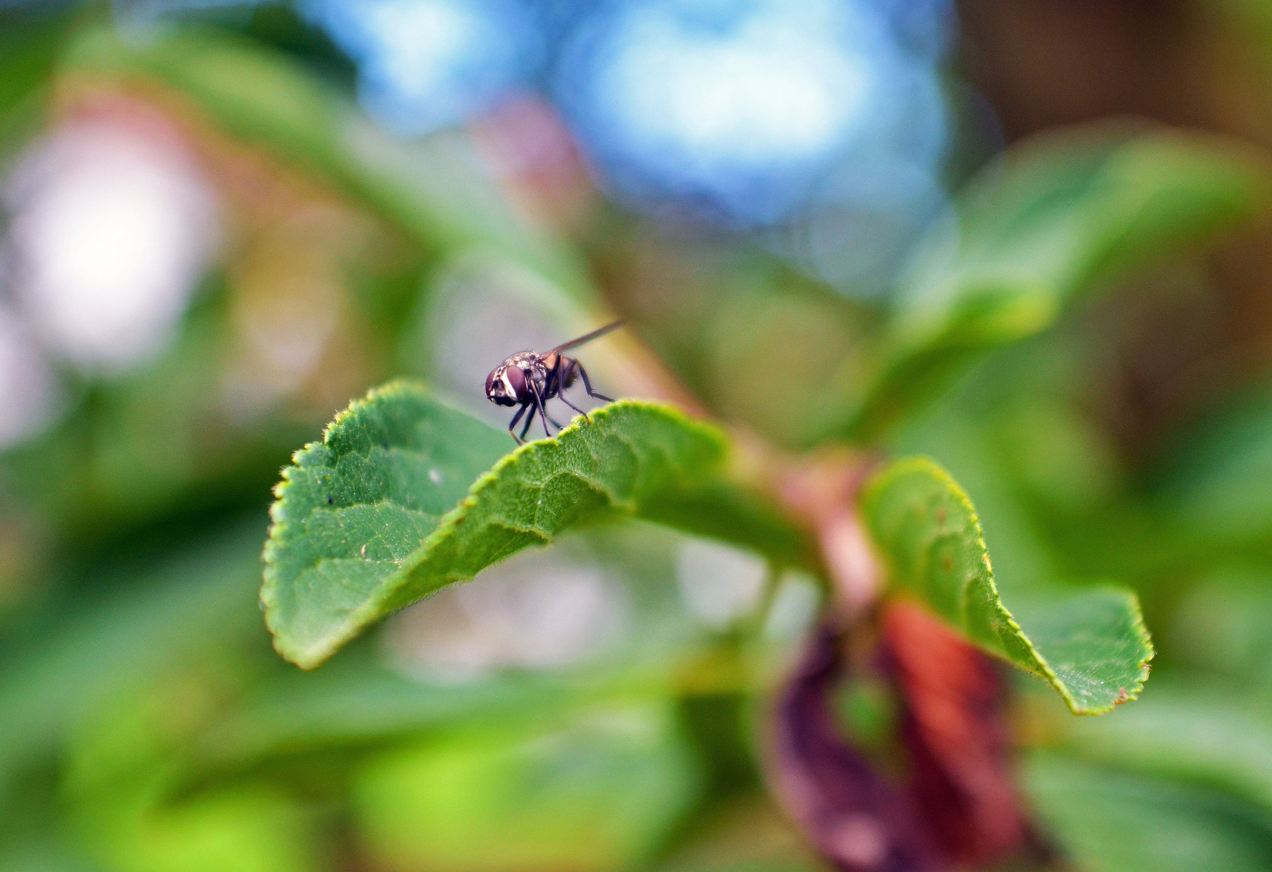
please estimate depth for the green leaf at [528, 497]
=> 5.9 centimetres
